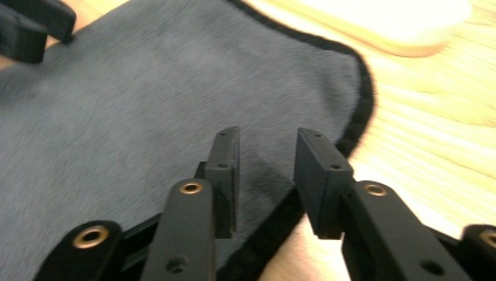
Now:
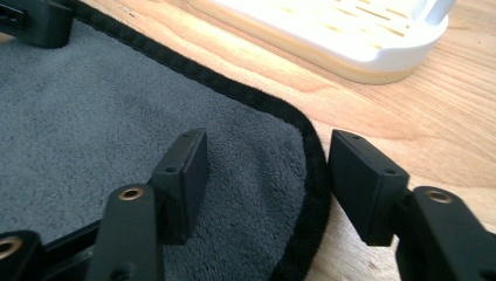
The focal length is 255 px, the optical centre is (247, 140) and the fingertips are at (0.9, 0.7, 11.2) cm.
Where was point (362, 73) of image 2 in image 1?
[397, 46]
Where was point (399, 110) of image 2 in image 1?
[427, 75]
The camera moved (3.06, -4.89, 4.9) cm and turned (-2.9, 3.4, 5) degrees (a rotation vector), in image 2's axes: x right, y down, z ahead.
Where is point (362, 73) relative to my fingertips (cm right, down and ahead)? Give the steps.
Match in image 1: (397, 46)
Lens distortion: small
Without the rotation = (397, 46) rotated by (2.9, -3.4, -5) degrees = (371, 22)
Parallax in y = 22 - 73 = -51 px
Pixels from centre = 22 - 140 = -118 px
Depth = (focal length * move down - pixels from centre * move ahead) / parallax = (255 * (-4.89) - (-118) * 4.9) / (-51) = (-1246.95 - (-578.2)) / (-51) = -668.75 / (-51) = 13.1 cm
Right of the camera = (x - centre x) * depth / focal length = (362 - 247) * 13.1 / 255 = 5.9 cm
Down from the camera = (y - centre y) * depth / focal length = (73 - 140) * 13.1 / 255 = -3.4 cm
Offset = (right, down, depth) - fingertips = (5.9, -3.4, 13.1) - (0.9, 0.7, 11.2) = (5.0, -4.1, 1.9) cm
Between the fingers? no
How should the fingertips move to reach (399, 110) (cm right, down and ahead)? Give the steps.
Match in image 1: (427, 75)
Lens distortion: small
Without the rotation = (427, 75) rotated by (2.9, -3.4, -5) degrees = (401, 49)
Parallax in y = 49 - 110 = -61 px
Pixels from centre = 49 - 140 = -91 px
Depth = (focal length * move down - pixels from centre * move ahead) / parallax = (255 * (-4.89) - (-91) * 4.9) / (-61) = (-1246.95 - (-445.9)) / (-61) = -801.05 / (-61) = 13.1 cm
Right of the camera = (x - centre x) * depth / focal length = (399 - 247) * 13.1 / 255 = 7.8 cm
Down from the camera = (y - centre y) * depth / focal length = (110 - 140) * 13.1 / 255 = -1.5 cm
Offset = (right, down, depth) - fingertips = (7.8, -1.5, 13.1) - (0.9, 0.7, 11.2) = (6.9, -2.2, 1.9) cm
Between the fingers? no
